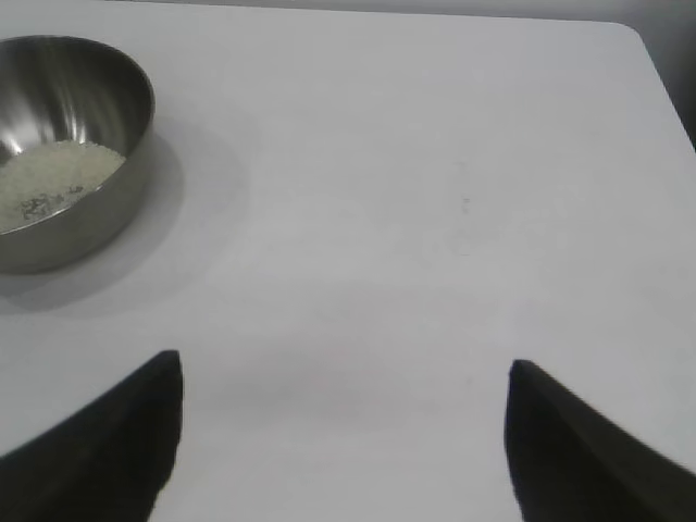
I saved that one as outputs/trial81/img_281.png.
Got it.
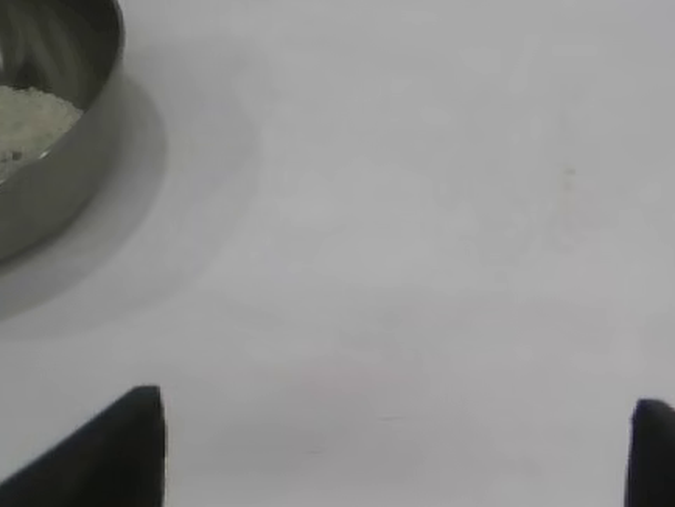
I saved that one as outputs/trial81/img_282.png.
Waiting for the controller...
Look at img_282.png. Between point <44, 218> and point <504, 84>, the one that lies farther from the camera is point <504, 84>.
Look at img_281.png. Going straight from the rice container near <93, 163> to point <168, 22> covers 229 mm.
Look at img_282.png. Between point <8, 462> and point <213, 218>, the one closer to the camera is point <8, 462>.
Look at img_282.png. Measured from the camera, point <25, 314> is 400 mm away.
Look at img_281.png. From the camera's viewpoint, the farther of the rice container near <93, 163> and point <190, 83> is point <190, 83>.
